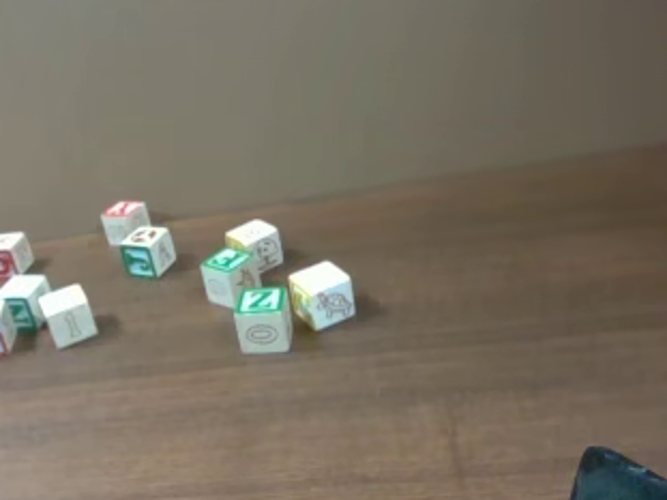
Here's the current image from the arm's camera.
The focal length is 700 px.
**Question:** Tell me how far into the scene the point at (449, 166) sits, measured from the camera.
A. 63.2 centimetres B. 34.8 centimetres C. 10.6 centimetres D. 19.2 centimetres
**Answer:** A. 63.2 centimetres

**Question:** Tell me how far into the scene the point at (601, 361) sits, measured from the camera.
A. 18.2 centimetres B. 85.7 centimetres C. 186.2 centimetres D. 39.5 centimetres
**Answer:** D. 39.5 centimetres

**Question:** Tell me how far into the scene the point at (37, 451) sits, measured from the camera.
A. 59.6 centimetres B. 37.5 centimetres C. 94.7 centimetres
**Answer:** B. 37.5 centimetres

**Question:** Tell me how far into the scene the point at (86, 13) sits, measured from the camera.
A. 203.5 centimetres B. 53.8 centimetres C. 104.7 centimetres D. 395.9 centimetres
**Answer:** B. 53.8 centimetres

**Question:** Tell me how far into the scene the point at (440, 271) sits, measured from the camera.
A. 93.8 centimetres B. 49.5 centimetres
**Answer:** B. 49.5 centimetres

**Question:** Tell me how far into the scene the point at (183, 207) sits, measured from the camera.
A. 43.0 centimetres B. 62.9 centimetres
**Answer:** B. 62.9 centimetres

